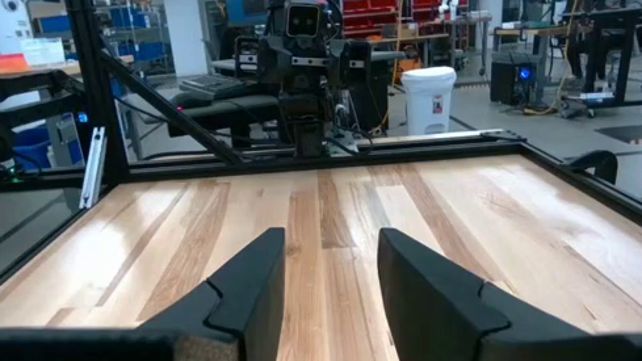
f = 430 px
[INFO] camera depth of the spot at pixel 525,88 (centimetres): 412.3
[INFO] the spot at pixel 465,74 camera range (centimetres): 482.5
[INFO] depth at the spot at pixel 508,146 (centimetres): 72.4
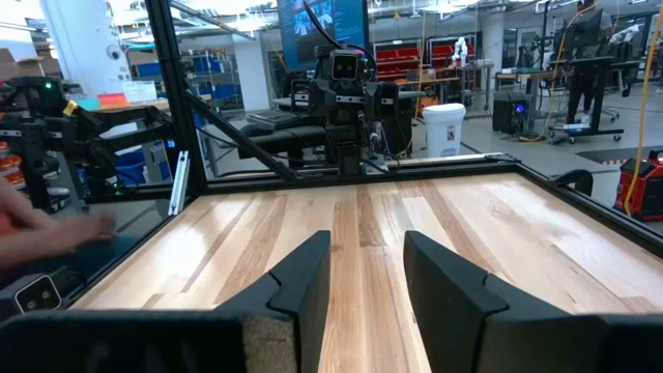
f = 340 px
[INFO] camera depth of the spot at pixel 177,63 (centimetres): 68.2
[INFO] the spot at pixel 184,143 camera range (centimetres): 73.2
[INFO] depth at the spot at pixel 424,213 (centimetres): 53.7
